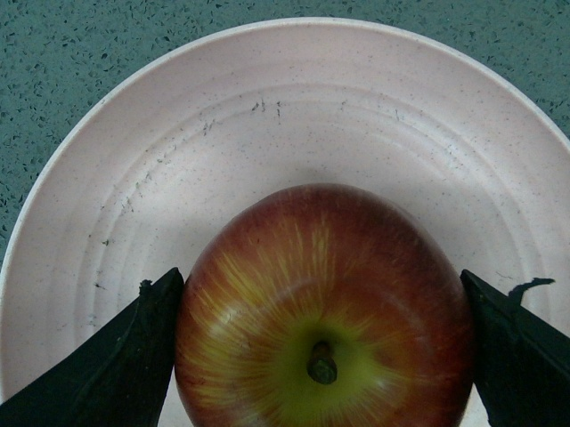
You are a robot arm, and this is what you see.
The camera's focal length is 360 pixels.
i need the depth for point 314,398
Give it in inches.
Approx. 3.0 in

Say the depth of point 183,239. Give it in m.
Approx. 0.145 m

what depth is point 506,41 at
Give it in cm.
Approx. 16.5 cm

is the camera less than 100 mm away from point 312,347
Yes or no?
Yes

